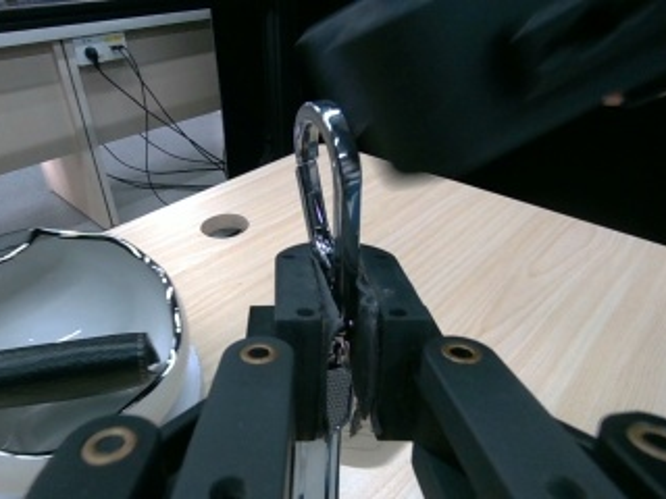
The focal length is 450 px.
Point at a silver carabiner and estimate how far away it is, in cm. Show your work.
Pixel: (319, 117)
Edges: (319, 103), (350, 325)
Span in the image = √((350 - 319)² + (325 - 103)²) = 224 px
Real span ≈ 4.3 cm
Distance = focal length · real span / span in the image = 450 · 4.3 / 224 = 8.6 cm
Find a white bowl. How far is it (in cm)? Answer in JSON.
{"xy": [42, 285], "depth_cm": 23.5}
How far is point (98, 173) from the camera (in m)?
1.632
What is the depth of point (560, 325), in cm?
33.9
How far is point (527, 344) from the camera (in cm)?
32.4
